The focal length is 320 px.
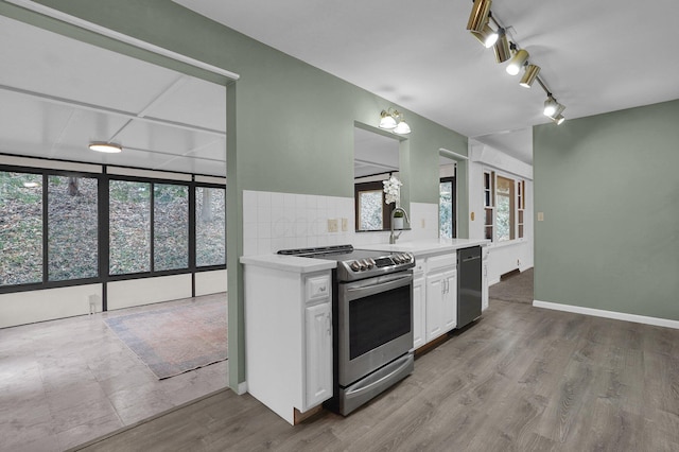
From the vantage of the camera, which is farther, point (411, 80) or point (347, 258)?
point (411, 80)

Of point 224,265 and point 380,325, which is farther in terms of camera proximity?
point 224,265

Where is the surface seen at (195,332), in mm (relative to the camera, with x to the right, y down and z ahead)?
(-1698, 1259, 3812)

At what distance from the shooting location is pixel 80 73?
230cm

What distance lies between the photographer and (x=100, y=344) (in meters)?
3.49

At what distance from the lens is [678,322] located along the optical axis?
3.60 m

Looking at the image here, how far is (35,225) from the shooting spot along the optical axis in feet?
14.9

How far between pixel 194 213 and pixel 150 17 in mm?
4511

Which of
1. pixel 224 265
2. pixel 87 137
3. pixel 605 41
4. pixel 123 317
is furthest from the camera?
pixel 224 265

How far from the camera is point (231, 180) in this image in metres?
2.31

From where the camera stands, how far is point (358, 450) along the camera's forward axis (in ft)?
5.53

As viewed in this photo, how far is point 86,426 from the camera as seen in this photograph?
1973 millimetres

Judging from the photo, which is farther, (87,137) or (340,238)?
(87,137)

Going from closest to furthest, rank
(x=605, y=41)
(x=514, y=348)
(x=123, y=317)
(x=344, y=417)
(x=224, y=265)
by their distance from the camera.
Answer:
(x=344, y=417) → (x=605, y=41) → (x=514, y=348) → (x=123, y=317) → (x=224, y=265)

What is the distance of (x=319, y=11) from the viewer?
6.83 feet

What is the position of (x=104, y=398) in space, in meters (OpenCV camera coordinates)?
(-1.68, 1.23, 2.30)

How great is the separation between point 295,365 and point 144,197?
4.93 m

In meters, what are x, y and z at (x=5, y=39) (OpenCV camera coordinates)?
(-1.96, -1.09, 1.90)

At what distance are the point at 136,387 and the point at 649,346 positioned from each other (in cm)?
454

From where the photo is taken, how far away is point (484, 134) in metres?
4.98

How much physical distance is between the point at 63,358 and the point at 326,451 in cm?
297

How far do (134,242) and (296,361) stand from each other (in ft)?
15.7

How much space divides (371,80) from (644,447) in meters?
3.18
